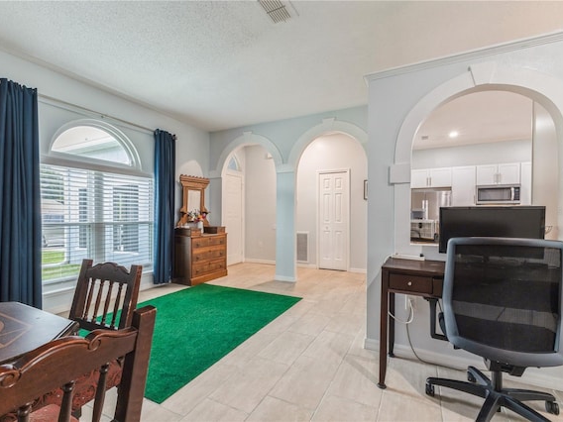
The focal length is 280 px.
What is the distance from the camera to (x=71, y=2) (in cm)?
213

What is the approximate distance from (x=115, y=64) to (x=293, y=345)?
11.4 feet

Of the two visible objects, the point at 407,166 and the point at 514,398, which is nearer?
the point at 514,398

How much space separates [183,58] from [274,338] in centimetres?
302

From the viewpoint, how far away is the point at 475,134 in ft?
16.6

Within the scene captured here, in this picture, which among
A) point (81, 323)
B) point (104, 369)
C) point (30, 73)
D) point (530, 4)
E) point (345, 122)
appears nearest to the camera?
point (104, 369)

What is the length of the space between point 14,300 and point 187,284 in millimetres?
2211

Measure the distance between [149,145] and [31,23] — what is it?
6.89 ft

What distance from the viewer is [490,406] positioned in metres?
1.56

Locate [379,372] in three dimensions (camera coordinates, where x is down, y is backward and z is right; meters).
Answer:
(1.18, -2.05, 0.71)

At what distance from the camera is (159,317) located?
3.13 m

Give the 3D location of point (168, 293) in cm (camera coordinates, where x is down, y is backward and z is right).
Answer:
(122, -409, -168)

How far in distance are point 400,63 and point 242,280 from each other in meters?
3.95

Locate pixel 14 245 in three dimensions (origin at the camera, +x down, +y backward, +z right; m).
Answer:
(0.33, -2.68, -2.61)

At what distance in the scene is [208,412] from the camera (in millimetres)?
1690

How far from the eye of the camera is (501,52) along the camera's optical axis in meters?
2.10

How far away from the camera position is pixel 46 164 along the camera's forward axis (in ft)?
10.3

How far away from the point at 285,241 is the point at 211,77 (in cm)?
278

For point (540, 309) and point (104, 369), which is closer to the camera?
point (104, 369)

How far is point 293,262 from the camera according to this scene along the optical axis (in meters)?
4.85

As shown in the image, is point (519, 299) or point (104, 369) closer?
point (104, 369)

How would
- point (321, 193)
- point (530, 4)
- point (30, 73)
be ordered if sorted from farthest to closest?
point (321, 193)
point (30, 73)
point (530, 4)

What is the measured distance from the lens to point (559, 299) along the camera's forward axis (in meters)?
1.45
